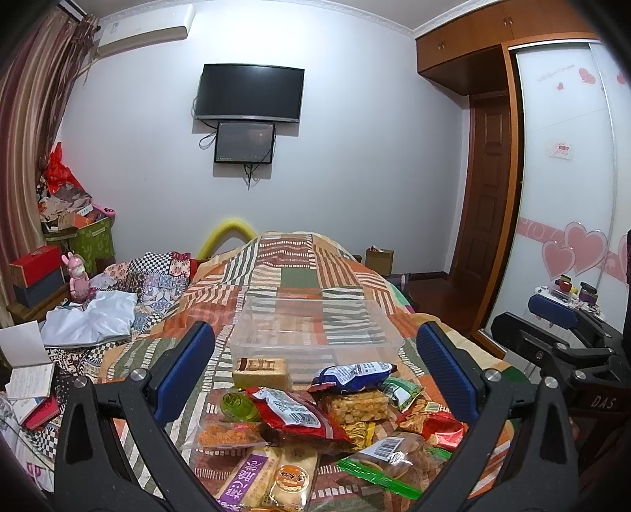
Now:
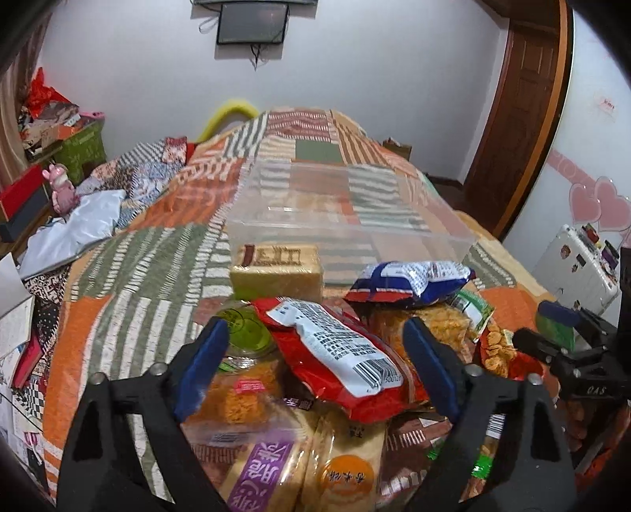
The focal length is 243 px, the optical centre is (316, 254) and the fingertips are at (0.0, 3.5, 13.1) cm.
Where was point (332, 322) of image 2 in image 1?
[286, 398]
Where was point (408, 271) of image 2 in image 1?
[338, 371]
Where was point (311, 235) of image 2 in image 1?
[288, 350]
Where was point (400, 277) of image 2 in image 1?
[332, 375]
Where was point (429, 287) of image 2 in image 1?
[354, 380]
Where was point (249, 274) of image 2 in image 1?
[243, 375]
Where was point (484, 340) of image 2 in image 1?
[410, 409]
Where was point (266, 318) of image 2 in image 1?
[251, 396]
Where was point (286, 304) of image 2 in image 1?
[263, 390]
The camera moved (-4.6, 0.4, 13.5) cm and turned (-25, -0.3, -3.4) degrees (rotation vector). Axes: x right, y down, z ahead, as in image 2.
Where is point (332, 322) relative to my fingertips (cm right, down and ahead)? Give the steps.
Match in image 1: (286, 398)
Lens distortion: too large to triangulate
Estimated depth ≈ 13.4 cm
Right of the camera ≈ 0.9 cm
Down from the camera ≈ 3.9 cm
Offset = (right, down, depth) - fingertips = (0.9, 3.9, 13.4) - (0.0, 3.5, 13.1) = (0.9, 0.4, 0.3) cm
Would the fingertips close on that exact spot? yes
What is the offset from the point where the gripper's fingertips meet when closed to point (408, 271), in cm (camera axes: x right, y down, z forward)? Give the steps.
Match in image 1: (338, 371)
Lens distortion: small
Without the rotation = (338, 371) rotated by (25, 0.3, 3.4) degrees = (334, 258)
Parallax in x = 334 - 408 = -74 px
Pixels from centre = 334 - 316 = 18 px
Depth = (focal length · move right - pixels from centre · move ahead) / parallax = (243 · (-4.6) - 18 · 13.5) / (-74) = (-1117.8 - 243) / (-74) = -1360.8 / (-74) = 18.4 cm
Right of the camera ≈ 7.4 cm
Down from the camera ≈ 1.4 cm
Offset = (right, down, depth) - fingertips = (7.4, 1.4, 18.4) - (0.0, 3.5, 13.1) = (7.4, -2.1, 5.3) cm
Would the fingertips close on that exact spot? no
